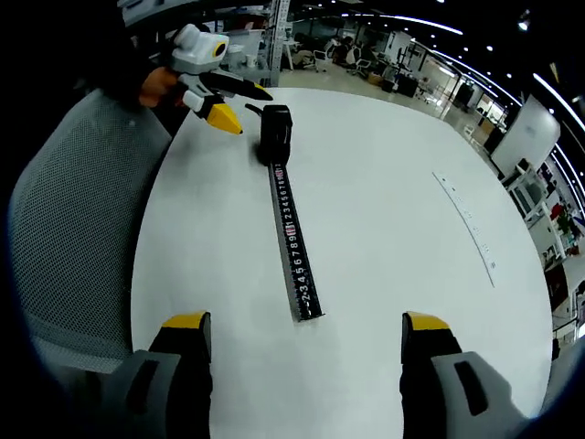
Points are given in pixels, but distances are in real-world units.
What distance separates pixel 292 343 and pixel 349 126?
0.46 metres

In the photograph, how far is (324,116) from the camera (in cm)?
43.1

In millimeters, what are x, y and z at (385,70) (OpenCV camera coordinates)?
(1930, -3465, 2997)

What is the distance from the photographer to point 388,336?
0.18 metres

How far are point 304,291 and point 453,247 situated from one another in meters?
0.28

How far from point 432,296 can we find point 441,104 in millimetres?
5840

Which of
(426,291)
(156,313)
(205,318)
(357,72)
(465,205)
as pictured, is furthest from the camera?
(357,72)

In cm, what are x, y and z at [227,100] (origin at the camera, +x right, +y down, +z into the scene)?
(-20.9, -36.3, 45.0)

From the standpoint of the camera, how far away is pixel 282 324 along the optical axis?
181 millimetres

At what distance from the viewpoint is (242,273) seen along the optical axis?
205mm

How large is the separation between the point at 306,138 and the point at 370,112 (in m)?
0.32

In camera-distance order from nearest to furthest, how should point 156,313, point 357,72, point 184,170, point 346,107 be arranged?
point 156,313 < point 184,170 < point 346,107 < point 357,72

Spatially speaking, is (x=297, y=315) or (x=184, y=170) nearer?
(x=297, y=315)

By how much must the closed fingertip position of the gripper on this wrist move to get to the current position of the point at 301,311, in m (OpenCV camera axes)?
(-0.002, 0.023, 0.051)

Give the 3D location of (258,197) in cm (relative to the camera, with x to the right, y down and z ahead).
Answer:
(-5.7, -3.9, 26.5)

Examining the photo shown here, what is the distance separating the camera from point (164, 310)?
0.540 ft

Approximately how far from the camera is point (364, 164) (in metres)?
0.34

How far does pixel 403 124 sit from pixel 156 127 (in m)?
0.69

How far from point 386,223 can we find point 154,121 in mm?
480

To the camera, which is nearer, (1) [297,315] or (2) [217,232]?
(1) [297,315]

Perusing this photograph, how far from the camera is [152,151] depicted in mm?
282

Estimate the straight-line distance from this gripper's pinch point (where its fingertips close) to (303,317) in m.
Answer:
0.06

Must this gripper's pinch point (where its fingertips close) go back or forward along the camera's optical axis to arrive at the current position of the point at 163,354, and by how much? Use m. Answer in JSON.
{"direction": "back", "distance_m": 0.068}

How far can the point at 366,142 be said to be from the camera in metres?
0.39

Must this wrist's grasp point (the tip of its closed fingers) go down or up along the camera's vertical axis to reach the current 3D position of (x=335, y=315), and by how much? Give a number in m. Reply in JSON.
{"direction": "down", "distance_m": 0.035}

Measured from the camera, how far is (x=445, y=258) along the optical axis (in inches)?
9.74

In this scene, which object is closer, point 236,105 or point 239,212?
point 239,212
